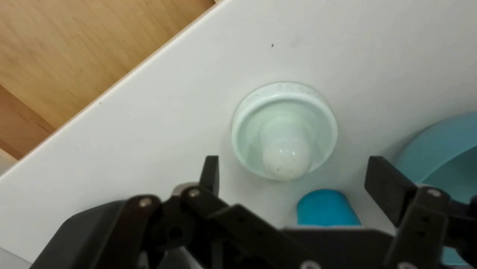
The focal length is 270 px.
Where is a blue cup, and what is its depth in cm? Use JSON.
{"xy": [327, 209], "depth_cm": 29.5}
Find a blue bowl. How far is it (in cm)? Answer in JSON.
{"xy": [444, 144], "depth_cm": 22.7}
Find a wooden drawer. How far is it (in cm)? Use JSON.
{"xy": [93, 45], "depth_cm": 40.2}
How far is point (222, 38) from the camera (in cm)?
23.4
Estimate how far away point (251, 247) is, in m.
0.079
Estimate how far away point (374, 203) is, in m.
0.336
